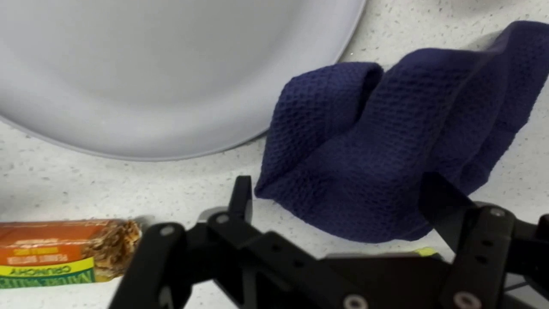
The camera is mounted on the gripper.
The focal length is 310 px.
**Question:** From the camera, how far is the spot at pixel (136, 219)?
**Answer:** Approx. 23.4 cm

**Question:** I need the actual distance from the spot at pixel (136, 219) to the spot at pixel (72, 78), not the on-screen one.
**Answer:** Approx. 10.6 cm

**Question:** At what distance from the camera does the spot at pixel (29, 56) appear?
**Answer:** Approx. 17.9 cm

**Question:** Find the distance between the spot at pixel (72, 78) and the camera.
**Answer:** Approx. 18.7 cm

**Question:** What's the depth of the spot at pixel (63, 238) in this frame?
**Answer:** Approx. 20.4 cm

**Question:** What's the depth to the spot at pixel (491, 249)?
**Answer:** Approx. 9.1 cm

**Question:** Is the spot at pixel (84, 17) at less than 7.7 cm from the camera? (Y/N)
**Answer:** N

